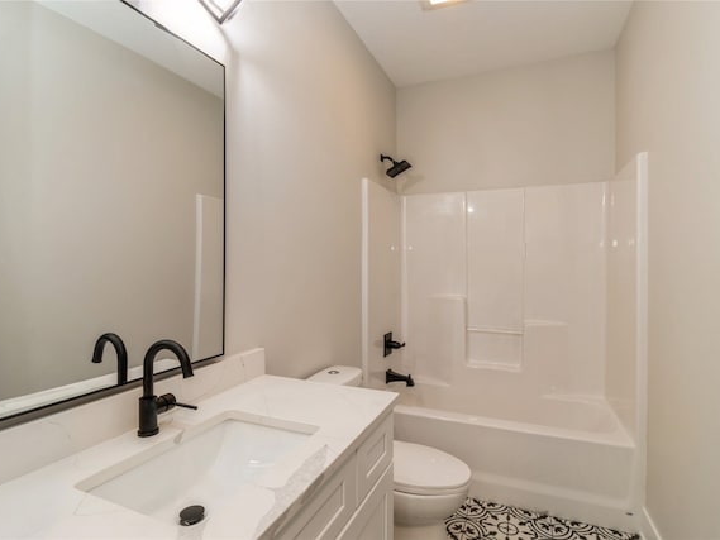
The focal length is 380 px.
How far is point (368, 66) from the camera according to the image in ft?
8.24

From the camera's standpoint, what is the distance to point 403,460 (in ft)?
5.69

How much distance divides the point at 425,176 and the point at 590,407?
75.5 inches

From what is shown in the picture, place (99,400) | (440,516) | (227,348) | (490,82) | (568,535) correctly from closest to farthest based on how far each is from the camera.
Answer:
(99,400) → (227,348) → (440,516) → (568,535) → (490,82)

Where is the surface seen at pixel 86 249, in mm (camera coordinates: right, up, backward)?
(-641, 48, -875)

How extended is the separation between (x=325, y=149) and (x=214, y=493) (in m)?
1.56

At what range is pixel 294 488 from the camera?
0.70m

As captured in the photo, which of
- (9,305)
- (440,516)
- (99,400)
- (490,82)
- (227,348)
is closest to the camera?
(9,305)

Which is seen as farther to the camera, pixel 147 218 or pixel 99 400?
pixel 147 218

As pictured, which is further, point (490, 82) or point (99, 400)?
point (490, 82)

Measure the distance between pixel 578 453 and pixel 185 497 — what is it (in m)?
1.88

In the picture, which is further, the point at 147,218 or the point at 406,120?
the point at 406,120

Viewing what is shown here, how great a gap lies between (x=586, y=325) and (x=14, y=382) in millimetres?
2839

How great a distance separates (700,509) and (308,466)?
4.60 ft

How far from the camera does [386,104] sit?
9.32ft

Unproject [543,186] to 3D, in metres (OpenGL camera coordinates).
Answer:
(1.25, 0.57, -2.68)

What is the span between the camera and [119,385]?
912mm

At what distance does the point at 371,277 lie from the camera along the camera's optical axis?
239cm

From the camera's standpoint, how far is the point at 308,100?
178 cm

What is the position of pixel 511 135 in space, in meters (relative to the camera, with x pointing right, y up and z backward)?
(1.07, 0.95, -2.77)

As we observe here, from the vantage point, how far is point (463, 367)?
2.81 meters

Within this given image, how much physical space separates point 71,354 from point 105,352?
8 cm

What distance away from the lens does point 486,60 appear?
2645mm
